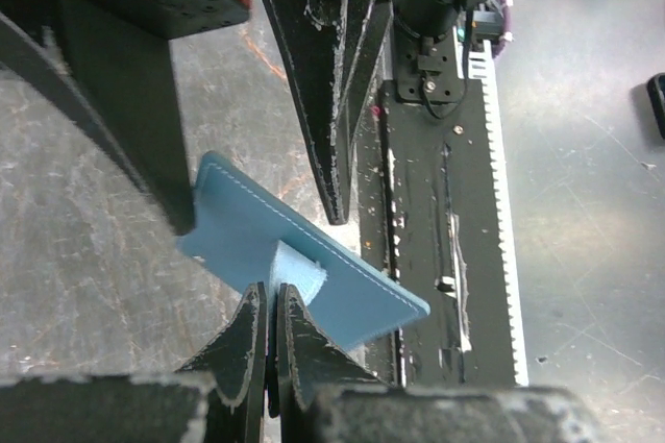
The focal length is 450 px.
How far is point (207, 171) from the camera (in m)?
0.173
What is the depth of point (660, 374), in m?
0.456
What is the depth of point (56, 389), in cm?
3.3
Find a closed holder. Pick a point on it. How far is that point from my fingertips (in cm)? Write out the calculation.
Where the fingertips would meet: pixel (274, 294), depth ≈ 14.9 cm
Closed holder: pixel (248, 231), depth ≈ 18.3 cm
Forward = object depth - fingertip depth = 18.3 - 14.9 = 3.4 cm
Right of the fingertips ≈ -1.1 cm
Down from the fingertips ≈ -2.1 cm
Straight-line distance = sqrt(forward^2 + right^2 + down^2) = sqrt(3.4^2 + (-1.1)^2 + (-2.1)^2) = 4.1 cm
